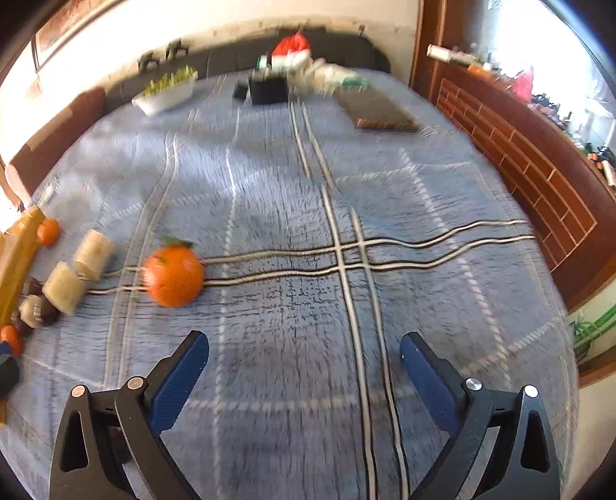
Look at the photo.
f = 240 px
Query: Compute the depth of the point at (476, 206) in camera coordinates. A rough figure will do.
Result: Around 0.15m
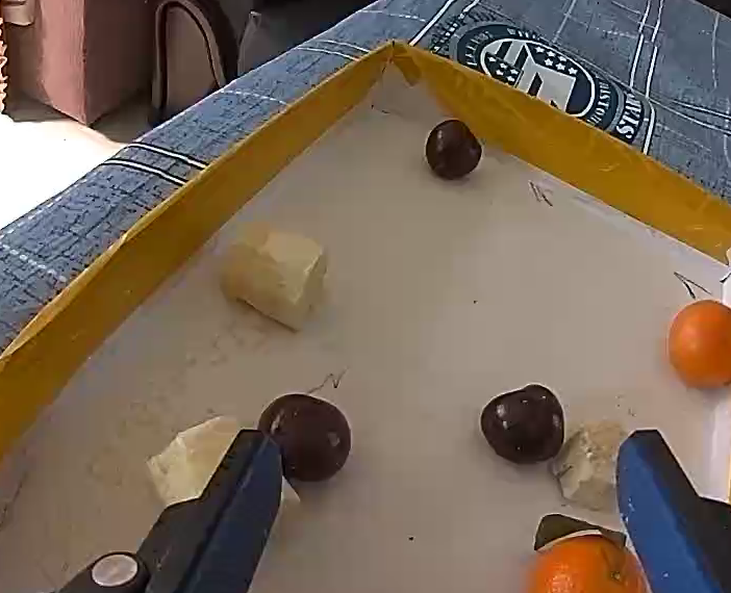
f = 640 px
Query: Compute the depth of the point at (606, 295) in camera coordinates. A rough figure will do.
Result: Around 0.29m
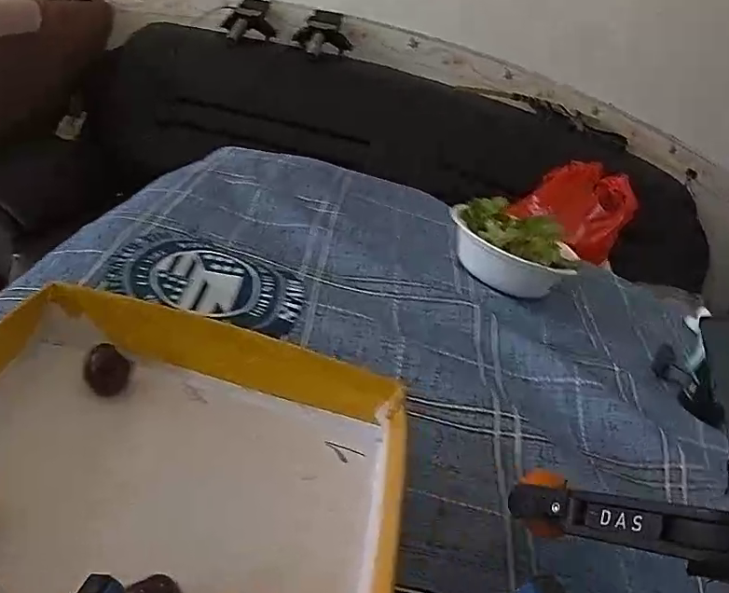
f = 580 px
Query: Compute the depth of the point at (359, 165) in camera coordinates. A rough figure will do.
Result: Around 1.53m
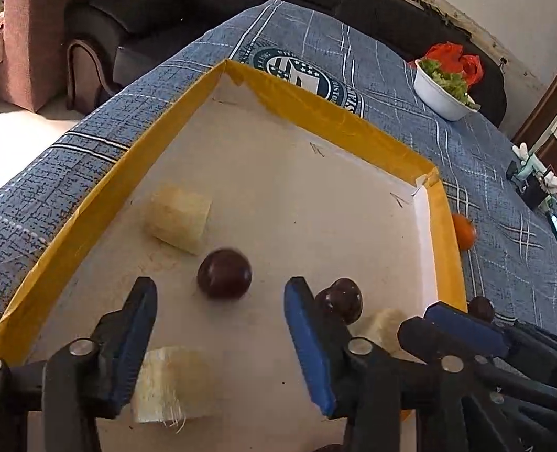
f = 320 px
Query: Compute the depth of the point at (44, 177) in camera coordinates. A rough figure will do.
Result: Around 0.16m
